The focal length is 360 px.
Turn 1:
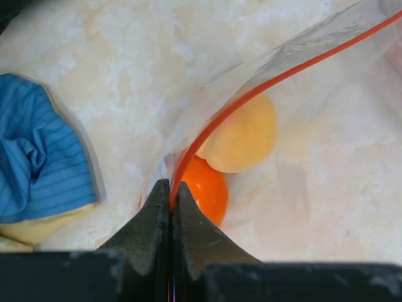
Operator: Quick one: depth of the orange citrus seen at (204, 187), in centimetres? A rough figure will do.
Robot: 31
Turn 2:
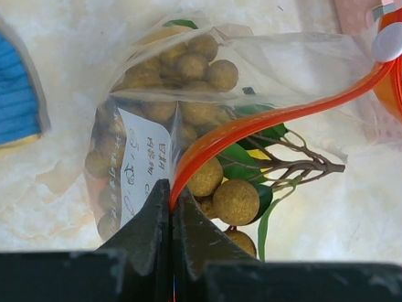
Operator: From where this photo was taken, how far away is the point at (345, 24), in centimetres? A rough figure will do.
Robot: 38
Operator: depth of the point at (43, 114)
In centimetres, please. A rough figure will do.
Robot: 32
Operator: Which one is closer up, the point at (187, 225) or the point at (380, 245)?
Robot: point at (187, 225)
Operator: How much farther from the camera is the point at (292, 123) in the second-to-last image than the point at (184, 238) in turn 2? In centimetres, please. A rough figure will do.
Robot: 27
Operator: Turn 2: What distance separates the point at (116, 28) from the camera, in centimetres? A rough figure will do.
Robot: 33
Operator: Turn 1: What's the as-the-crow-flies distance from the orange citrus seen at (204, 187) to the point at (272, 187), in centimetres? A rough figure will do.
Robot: 9
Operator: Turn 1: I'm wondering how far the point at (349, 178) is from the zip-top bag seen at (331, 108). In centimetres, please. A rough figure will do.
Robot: 7
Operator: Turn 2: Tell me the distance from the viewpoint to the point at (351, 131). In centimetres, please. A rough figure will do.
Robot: 41
